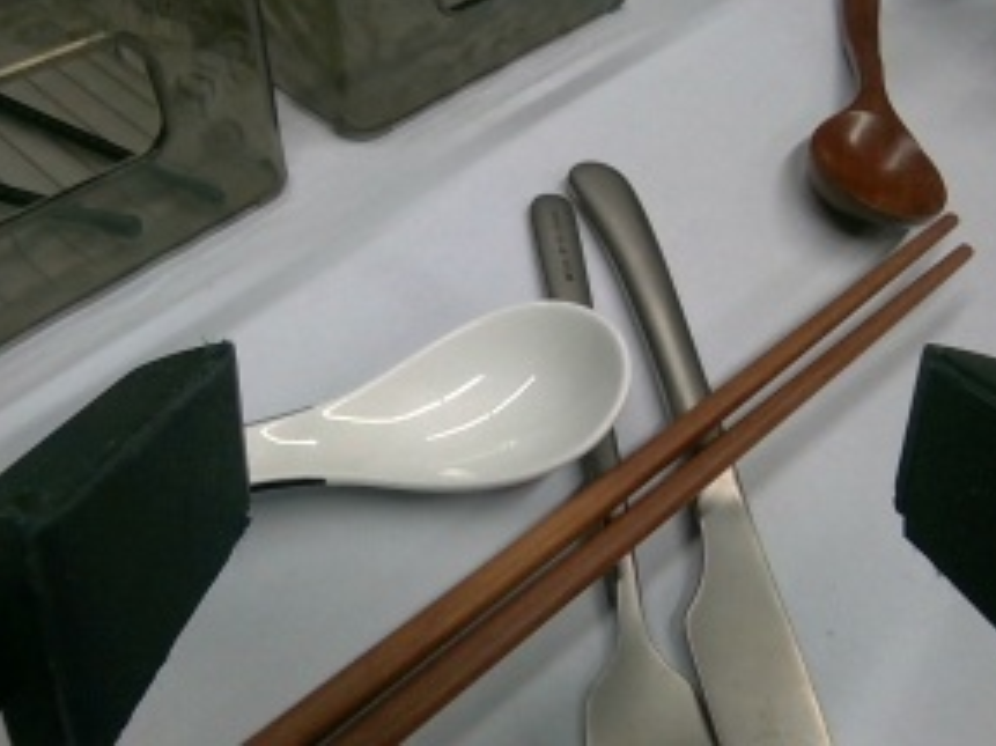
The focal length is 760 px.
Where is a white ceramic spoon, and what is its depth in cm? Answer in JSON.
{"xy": [498, 404], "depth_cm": 16.2}
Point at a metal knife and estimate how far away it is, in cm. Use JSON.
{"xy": [758, 695], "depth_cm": 13.6}
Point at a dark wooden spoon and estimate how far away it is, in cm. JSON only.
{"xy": [872, 168], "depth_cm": 22.6}
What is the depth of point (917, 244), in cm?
20.5
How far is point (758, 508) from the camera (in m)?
0.17
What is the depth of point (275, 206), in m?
0.22
